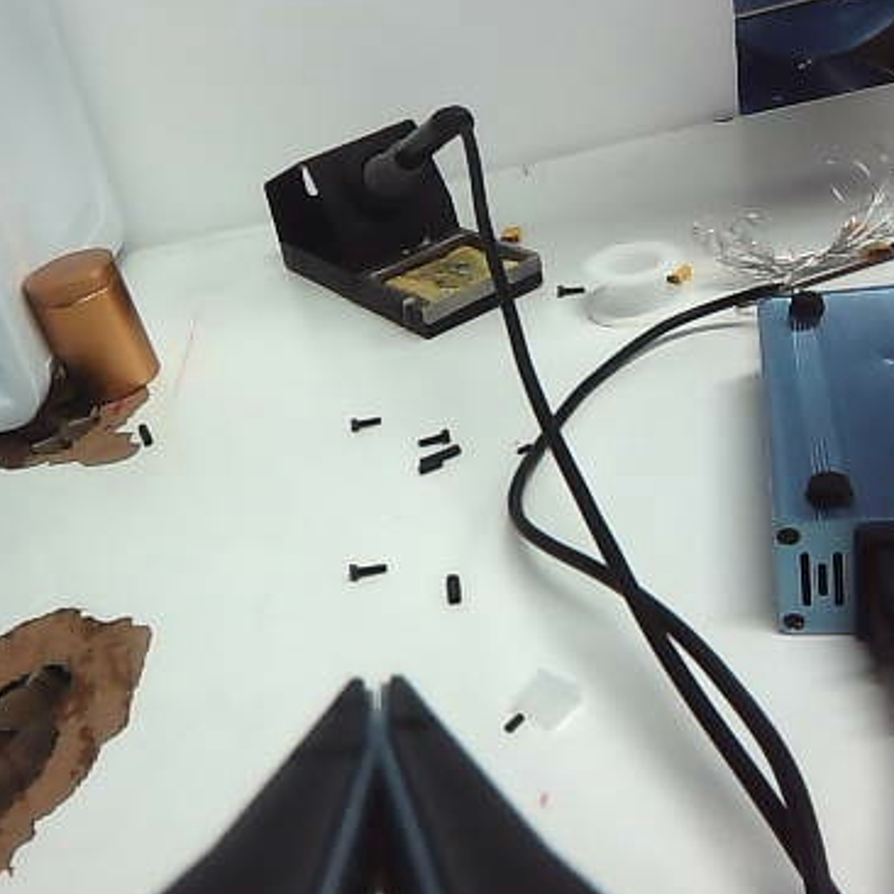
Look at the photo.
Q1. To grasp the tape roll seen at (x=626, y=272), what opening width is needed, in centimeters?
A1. 3.6 centimeters

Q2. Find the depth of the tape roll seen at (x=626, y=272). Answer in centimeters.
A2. 51.1 centimeters

